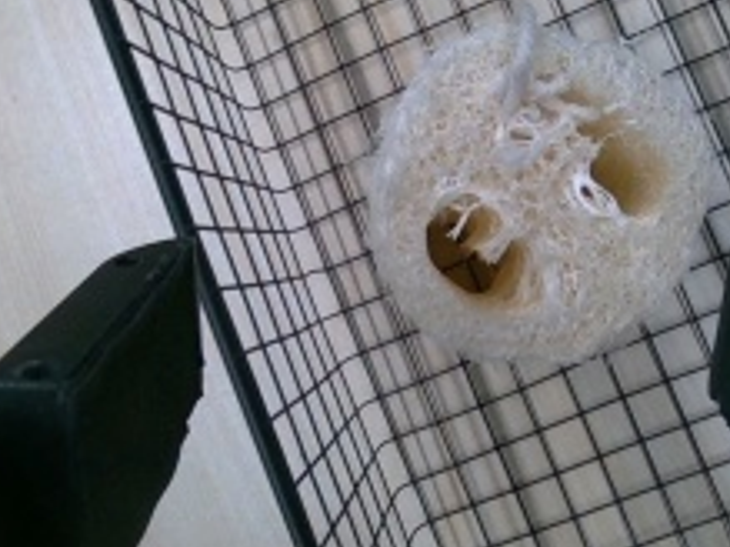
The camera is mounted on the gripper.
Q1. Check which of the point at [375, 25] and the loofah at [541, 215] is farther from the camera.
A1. That's the point at [375, 25].

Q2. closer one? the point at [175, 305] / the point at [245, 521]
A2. Going with the point at [175, 305].

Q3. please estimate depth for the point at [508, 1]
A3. It's 0.204 m away.

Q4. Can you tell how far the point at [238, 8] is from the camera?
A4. Roughly 0.217 m.

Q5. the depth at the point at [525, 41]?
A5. Close to 0.115 m.

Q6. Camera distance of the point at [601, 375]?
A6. It's 0.204 m away.

